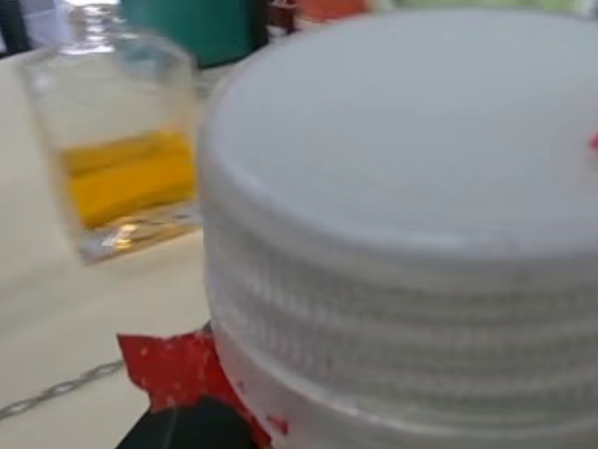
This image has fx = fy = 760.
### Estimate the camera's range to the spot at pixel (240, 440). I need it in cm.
approximately 6.2 centimeters

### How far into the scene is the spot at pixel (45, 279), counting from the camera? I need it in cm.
approximately 46.1 centimeters

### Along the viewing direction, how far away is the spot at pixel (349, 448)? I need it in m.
approximately 0.056 meters

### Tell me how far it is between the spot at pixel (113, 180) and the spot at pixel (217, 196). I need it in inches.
approximately 16.6 inches

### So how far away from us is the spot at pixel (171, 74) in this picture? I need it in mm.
approximately 471 millimeters

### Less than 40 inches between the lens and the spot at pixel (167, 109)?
yep

